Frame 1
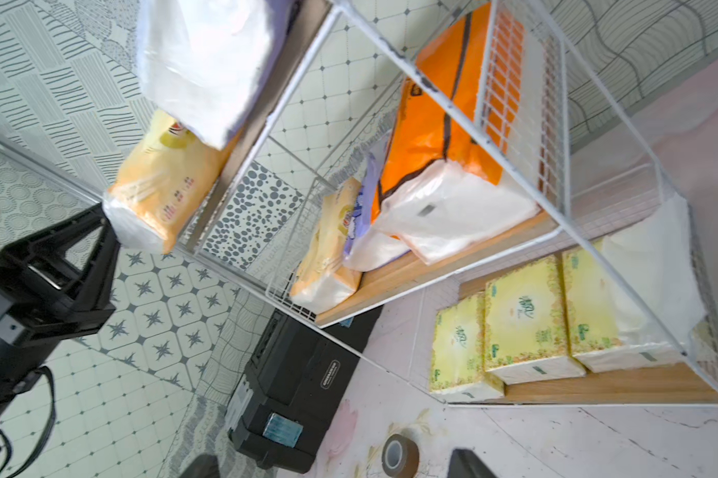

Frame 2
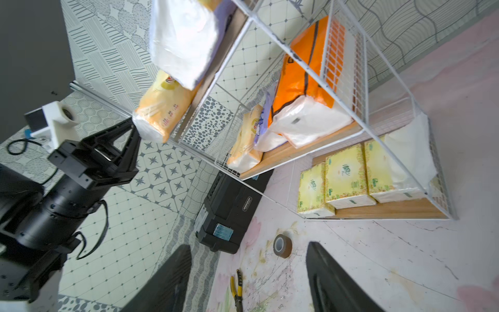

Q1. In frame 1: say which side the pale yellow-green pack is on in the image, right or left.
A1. right

